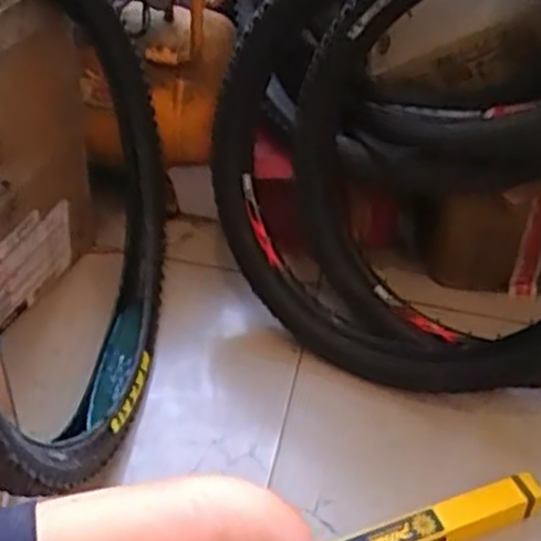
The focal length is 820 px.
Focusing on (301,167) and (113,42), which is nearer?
(113,42)

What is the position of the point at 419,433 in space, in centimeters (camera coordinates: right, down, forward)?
(22.2, 24.3, 123.6)

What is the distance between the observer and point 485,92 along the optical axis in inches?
47.27

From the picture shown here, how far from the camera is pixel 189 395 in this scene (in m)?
1.256

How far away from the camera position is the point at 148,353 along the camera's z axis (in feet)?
4.086

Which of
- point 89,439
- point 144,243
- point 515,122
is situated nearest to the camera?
point 89,439

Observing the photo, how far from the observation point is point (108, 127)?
135.3 centimetres

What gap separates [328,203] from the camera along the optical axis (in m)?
1.402

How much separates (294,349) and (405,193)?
1.022 ft

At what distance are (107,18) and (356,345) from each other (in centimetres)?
60.2

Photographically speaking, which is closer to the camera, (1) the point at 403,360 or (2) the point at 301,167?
(1) the point at 403,360

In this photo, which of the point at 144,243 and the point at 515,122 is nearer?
the point at 515,122

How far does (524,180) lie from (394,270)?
32.3cm

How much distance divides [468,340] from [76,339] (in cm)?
64.3

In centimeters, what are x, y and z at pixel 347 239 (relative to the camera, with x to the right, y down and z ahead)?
(13.0, -5.2, 139.4)

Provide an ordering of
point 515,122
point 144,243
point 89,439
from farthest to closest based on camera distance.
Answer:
point 144,243 > point 515,122 > point 89,439

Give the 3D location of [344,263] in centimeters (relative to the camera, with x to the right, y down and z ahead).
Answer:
(12.4, -1.1, 139.8)

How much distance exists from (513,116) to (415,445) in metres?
0.496

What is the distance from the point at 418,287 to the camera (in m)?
1.484

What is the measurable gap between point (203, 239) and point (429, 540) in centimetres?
67.8

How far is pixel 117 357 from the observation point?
4.111 ft

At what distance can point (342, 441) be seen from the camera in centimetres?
125.8

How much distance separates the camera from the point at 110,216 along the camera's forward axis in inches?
58.17
